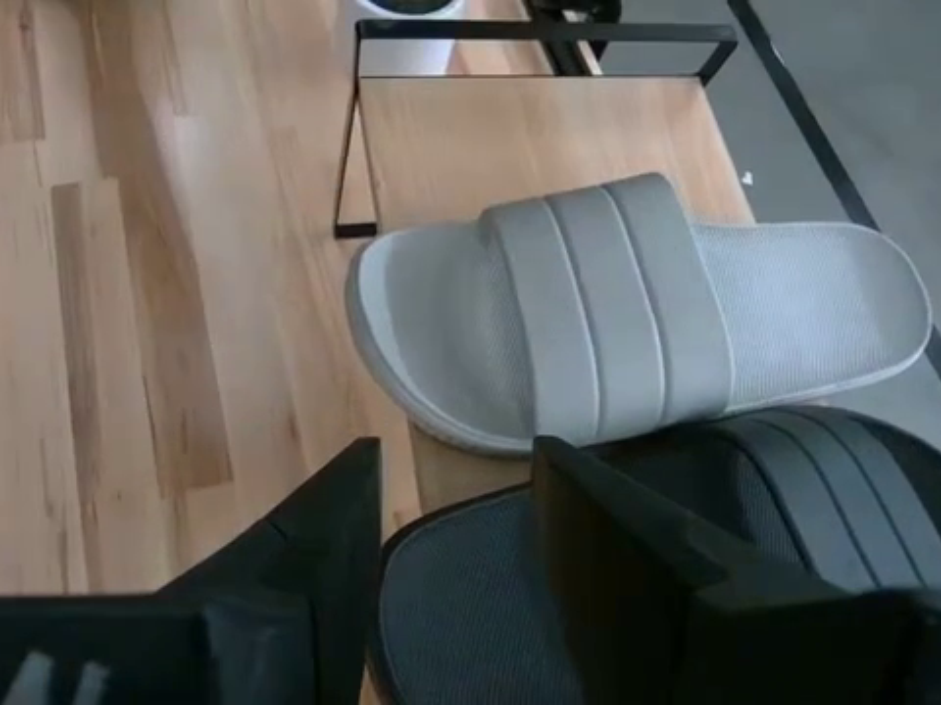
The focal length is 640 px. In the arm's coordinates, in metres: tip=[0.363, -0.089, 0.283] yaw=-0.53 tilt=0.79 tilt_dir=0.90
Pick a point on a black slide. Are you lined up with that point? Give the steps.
Black slide: pixel (834, 494)
Where the gripper would land if it went straight down: (355, 586)
Gap right in the picture ≈ 0.156 m
Gap up in the picture ≈ 0.018 m
Picture right, in the arm's axes = (cos(yaw), sin(yaw)) = (cos(-0.53), sin(-0.53)) = (0.863, -0.506)
Picture up, in the arm's axes = (-sin(yaw), cos(yaw)) = (0.506, 0.863)
Move = gap right × picture right + gap up × picture up = 0.156 × (0.863, -0.506) + 0.018 × (0.506, 0.863) = (0.144, -0.063) m
Target = tip + move = (0.363, -0.089) + (0.144, -0.063) = (0.507, -0.152) m
Distance to move = √(0.144² + (-0.063)²) = 0.157 m
Lined up (within 0.02 m)? 0.157 ≥ 0.02, so no
